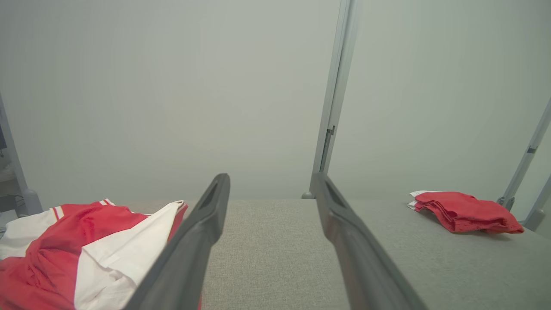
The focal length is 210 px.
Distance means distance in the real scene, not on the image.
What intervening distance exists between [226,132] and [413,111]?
0.709 meters

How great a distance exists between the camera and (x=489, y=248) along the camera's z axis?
38.4cm

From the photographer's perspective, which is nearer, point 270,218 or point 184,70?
point 270,218

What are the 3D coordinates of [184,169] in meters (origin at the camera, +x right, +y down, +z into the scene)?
(-0.321, 0.016, 0.735)

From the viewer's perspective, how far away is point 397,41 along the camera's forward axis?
2.304 feet

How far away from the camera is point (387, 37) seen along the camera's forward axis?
69.2 centimetres

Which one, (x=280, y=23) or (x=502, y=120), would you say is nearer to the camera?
(x=280, y=23)

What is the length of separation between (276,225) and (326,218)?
33.1cm

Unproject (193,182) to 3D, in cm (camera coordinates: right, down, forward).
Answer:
(-29.5, 6.1, 75.6)

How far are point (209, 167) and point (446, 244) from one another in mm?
675

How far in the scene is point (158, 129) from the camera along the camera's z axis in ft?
2.215

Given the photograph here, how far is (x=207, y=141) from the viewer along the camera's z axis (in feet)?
2.344

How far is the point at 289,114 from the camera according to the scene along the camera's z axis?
2.387ft

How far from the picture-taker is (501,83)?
2.680 feet

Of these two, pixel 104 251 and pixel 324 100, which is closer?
pixel 104 251

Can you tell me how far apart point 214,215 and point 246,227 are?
32.0cm

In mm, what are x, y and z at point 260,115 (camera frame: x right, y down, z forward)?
(-51, -169, 713)

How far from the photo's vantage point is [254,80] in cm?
67.0

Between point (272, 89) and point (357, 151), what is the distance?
41.0cm

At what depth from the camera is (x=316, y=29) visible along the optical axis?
0.645 m

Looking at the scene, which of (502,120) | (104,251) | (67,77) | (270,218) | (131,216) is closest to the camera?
(104,251)

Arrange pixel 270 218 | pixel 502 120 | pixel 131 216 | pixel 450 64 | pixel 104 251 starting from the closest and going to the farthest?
pixel 104 251 < pixel 131 216 < pixel 270 218 < pixel 450 64 < pixel 502 120

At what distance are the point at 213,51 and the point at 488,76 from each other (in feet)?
3.448
